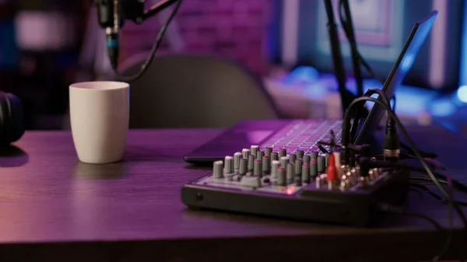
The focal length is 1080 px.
(1) In terms of depth, which comes first from the camera: the audio mixer or the white ceramic mug?
A: the audio mixer B: the white ceramic mug
Solution: A
(2) How long does the audio mixer measure from end to end?
A: 0.18 m B: 0.25 m
Solution: B
(3) Length of the laptop?
A: 0.21 m B: 0.11 m C: 0.40 m
Solution: C
(4) More than 0.2 m wide: is that true of the white ceramic mug?
A: Yes B: No
Solution: B
